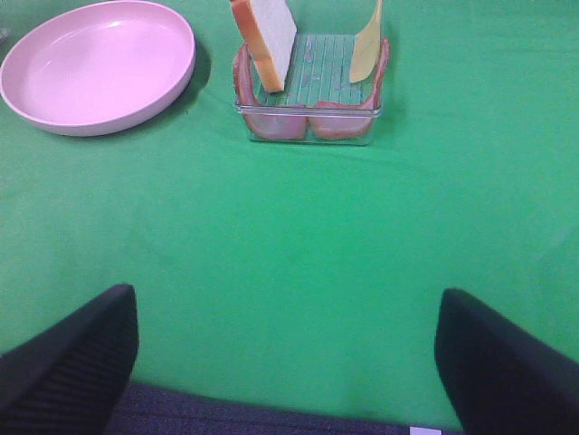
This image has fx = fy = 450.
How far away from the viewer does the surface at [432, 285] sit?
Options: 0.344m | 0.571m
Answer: 0.344m
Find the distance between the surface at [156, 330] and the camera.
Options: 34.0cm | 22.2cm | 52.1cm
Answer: 34.0cm
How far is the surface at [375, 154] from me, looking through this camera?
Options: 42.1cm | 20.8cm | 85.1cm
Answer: 42.1cm
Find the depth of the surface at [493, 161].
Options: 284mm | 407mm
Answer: 407mm
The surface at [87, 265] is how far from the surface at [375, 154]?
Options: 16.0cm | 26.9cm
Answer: 26.9cm
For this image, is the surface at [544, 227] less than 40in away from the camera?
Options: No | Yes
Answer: Yes
